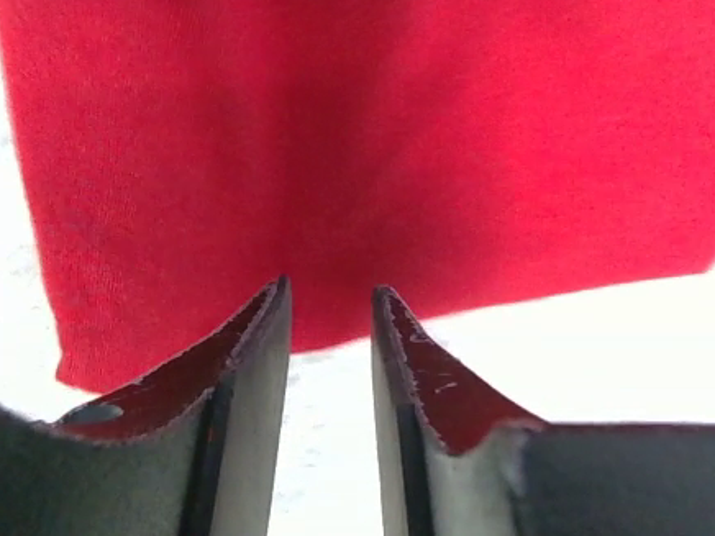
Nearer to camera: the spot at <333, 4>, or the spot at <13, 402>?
the spot at <333, 4>

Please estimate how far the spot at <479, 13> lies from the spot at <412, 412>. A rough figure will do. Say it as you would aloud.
eleven centimetres

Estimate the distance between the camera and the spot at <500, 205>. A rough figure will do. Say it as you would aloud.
nineteen centimetres

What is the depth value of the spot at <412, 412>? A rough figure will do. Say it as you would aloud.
eight centimetres

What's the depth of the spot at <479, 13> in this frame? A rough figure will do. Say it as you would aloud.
fifteen centimetres

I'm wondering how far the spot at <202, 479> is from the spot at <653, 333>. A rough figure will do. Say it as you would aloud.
twenty-three centimetres

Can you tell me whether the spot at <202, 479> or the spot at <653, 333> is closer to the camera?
the spot at <202, 479>

